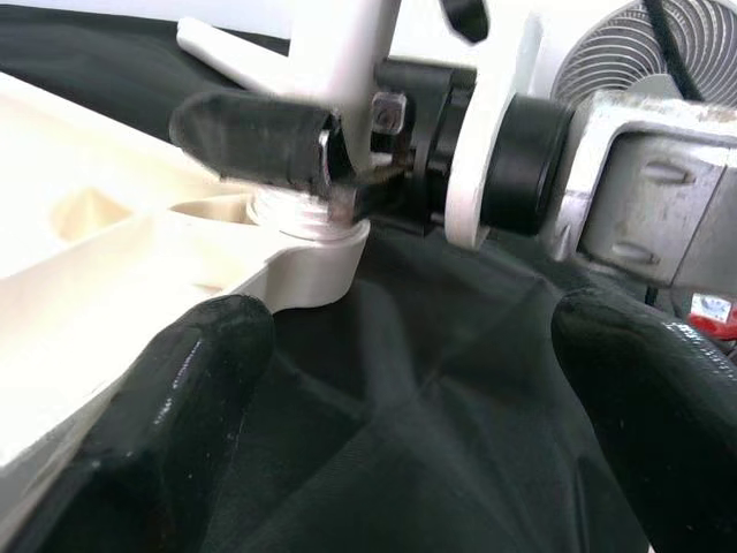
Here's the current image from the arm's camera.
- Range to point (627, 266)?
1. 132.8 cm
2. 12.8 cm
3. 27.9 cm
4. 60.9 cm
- 2
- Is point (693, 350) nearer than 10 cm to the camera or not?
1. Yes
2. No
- 1
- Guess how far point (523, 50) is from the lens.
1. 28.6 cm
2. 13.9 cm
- 2
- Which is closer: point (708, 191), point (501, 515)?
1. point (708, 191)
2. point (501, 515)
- 1
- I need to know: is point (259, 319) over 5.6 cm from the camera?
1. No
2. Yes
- 2
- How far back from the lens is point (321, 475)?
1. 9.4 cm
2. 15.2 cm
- 2
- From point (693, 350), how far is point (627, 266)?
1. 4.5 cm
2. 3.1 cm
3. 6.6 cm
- 3
